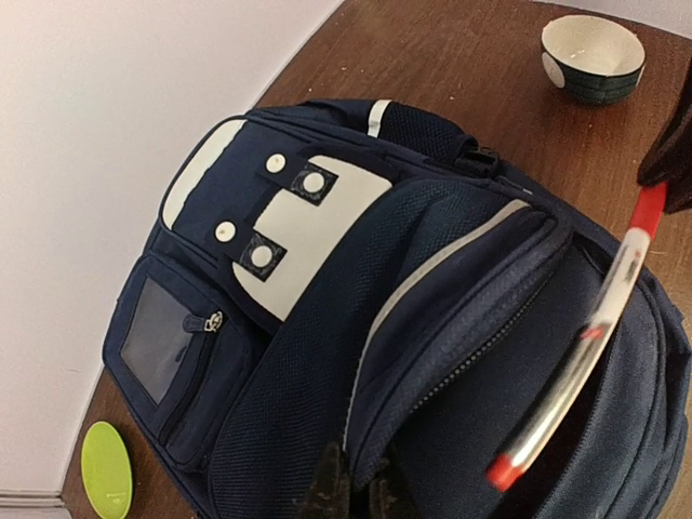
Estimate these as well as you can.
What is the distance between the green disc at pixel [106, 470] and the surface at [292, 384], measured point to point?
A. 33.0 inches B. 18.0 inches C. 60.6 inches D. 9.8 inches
B. 18.0 inches
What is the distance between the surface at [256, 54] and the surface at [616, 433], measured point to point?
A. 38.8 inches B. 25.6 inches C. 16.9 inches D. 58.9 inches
B. 25.6 inches
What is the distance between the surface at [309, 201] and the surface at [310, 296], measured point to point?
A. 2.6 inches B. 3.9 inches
A. 2.6 inches
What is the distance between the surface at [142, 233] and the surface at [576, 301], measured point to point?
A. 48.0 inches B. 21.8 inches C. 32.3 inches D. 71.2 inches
B. 21.8 inches
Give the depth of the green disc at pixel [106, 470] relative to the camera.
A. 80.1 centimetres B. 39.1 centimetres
B. 39.1 centimetres
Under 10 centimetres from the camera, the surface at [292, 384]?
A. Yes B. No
B. No
